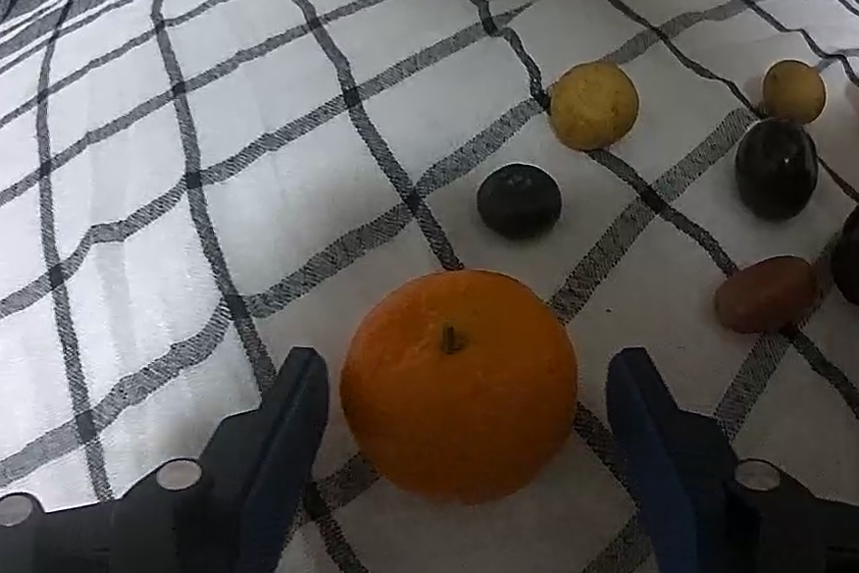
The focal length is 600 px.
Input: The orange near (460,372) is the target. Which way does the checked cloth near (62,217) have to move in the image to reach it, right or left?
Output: Right
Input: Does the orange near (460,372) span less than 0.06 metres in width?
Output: Yes
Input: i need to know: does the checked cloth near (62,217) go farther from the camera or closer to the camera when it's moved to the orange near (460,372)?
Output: Closer
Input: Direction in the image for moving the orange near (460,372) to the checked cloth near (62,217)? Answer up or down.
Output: Up
